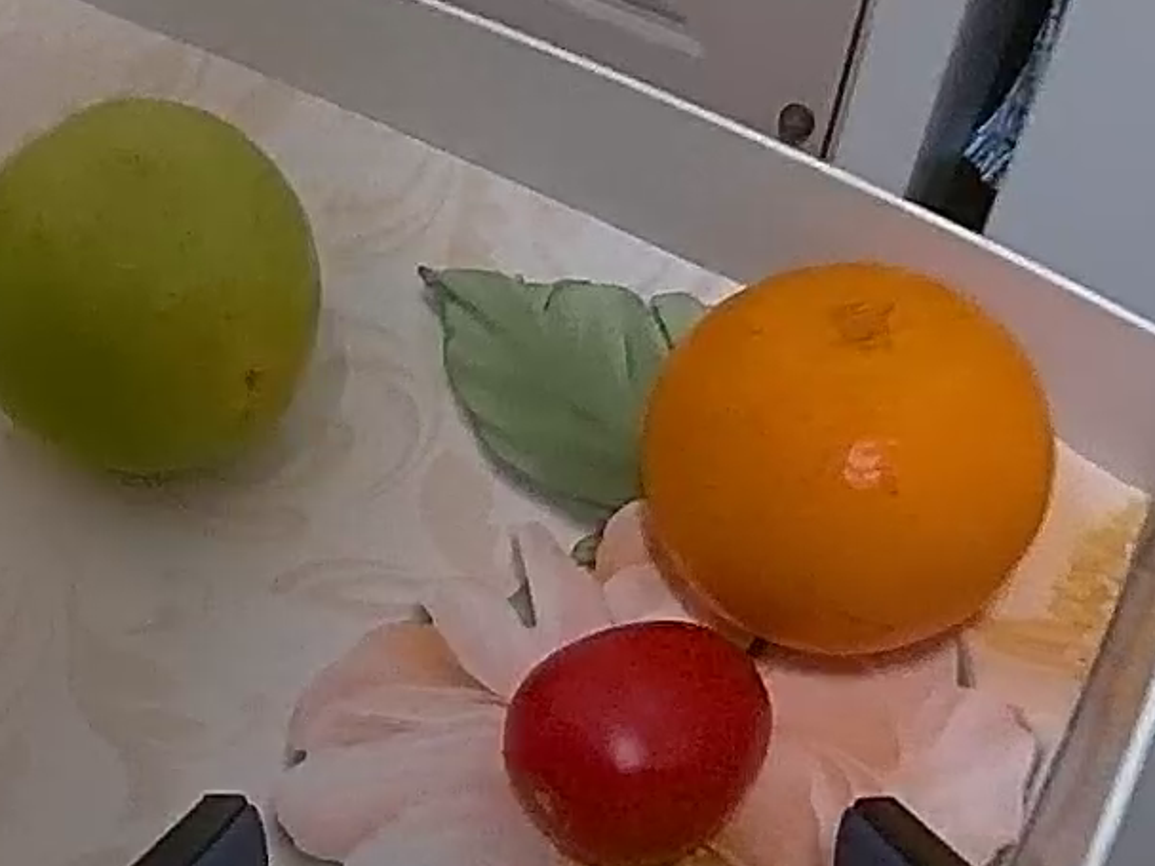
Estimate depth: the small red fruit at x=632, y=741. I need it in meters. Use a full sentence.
Seen from the camera, the small red fruit at x=632, y=741 lies at a depth of 0.169m.
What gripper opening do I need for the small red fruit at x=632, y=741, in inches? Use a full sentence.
The breadth of the small red fruit at x=632, y=741 is about 1.3in.
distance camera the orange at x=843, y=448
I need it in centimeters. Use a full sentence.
Along the camera's viewing axis, the orange at x=843, y=448 is 17.9cm out.
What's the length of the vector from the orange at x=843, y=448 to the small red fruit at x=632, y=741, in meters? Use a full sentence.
The real-world distance between the orange at x=843, y=448 and the small red fruit at x=632, y=741 is approximately 0.046m.
